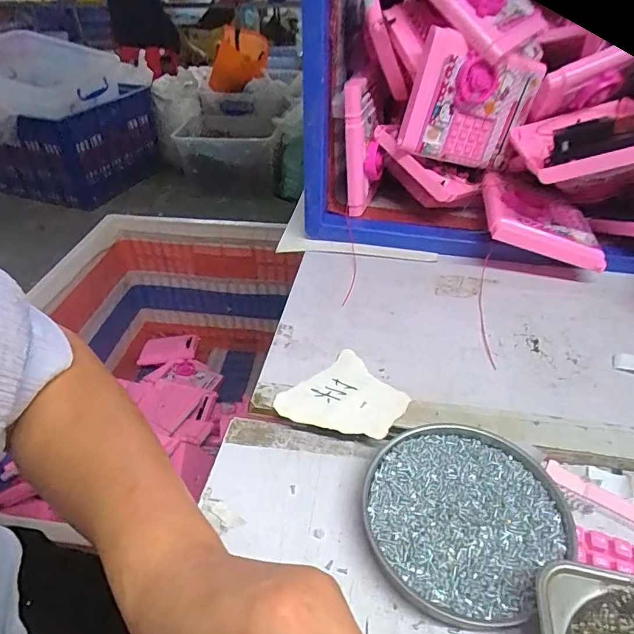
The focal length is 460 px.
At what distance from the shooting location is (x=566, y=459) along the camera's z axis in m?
0.366

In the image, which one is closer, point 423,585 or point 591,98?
point 423,585

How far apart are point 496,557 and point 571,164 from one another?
14.33 inches

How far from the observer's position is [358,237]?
61.0cm

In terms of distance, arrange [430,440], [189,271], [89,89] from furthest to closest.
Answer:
1. [89,89]
2. [189,271]
3. [430,440]

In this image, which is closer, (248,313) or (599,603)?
(599,603)

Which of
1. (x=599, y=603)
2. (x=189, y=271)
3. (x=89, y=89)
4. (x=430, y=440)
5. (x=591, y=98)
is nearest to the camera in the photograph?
(x=599, y=603)

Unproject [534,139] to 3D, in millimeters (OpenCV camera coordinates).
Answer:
(270, -219, 575)

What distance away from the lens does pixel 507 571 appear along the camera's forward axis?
0.963 feet

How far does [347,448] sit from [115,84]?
95.00 inches

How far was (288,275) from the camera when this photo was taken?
1.242 meters

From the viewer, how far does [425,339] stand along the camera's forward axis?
18.43 inches

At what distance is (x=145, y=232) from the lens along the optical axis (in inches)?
48.03

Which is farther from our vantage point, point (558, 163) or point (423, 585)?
point (558, 163)

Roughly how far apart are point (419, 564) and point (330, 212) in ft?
1.458

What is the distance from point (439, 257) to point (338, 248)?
5.11 inches

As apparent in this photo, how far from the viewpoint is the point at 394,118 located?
2.033 ft

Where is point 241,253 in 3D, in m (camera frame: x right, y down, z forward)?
(-0.200, -0.167, 1.220)

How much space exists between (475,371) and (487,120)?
0.324m

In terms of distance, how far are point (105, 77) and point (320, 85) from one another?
214.3cm

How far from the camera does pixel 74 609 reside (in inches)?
17.59

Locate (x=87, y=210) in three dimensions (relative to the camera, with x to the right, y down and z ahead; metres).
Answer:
(-1.135, -0.525, 2.294)

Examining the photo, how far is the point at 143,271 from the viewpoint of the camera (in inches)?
51.61
